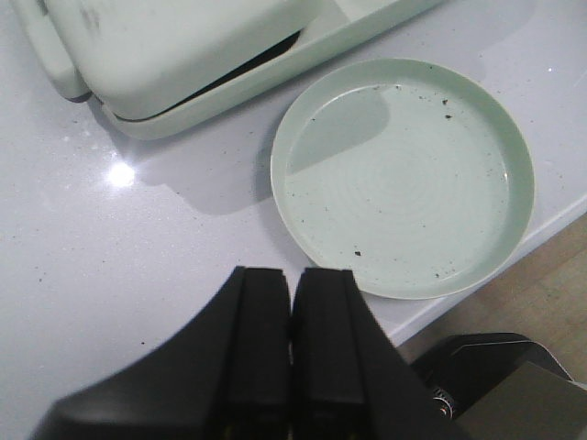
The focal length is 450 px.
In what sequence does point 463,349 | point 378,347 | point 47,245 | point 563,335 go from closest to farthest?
point 378,347
point 47,245
point 463,349
point 563,335

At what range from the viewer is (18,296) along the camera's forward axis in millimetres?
306

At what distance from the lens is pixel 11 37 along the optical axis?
1.252 feet

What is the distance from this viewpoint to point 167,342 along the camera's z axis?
79 mm

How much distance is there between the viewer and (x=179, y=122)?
301 millimetres

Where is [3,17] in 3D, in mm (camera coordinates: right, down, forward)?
(-250, -156, 389)

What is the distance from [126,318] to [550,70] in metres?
0.372

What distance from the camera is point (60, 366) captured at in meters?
0.291

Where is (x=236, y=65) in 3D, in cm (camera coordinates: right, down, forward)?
(-3.6, -8.4, 28.2)

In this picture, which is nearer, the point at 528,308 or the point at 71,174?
the point at 71,174

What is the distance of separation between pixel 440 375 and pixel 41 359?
800mm

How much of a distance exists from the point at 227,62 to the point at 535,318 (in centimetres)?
105.9

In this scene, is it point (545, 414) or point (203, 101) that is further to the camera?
point (545, 414)

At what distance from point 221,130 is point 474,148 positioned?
19.2 cm

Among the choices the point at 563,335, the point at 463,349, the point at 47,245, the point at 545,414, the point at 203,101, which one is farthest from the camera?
the point at 563,335

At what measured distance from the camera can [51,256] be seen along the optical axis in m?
0.316

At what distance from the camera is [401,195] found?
325mm

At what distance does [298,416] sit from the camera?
0.252ft

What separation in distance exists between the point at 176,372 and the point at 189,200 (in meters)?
0.268

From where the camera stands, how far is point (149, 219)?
0.325 m

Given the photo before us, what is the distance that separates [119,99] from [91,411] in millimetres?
232

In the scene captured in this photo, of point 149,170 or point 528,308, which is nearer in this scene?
point 149,170

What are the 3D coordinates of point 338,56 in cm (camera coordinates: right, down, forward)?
(3.6, -11.7, 36.9)
